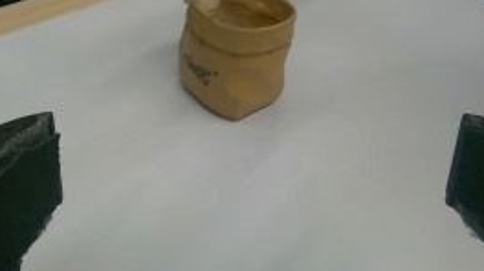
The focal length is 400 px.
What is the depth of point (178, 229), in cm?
22.0
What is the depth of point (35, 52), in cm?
34.5
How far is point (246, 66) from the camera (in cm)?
26.2
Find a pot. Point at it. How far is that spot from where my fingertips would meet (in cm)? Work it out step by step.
Where the fingertips would meet: pixel (254, 123), depth ≈ 11.2 cm
Pot: pixel (237, 57), depth ≈ 25.8 cm
Ahead = object depth - fingertip depth = 25.8 - 11.2 = 14.6 cm
Right of the fingertips ≈ 0.3 cm
Down from the fingertips ≈ -3.4 cm
Straight-line distance = sqrt(ahead^2 + right^2 + down^2) = sqrt(14.6^2 + 0.3^2 + (-3.4)^2) = 15.0 cm
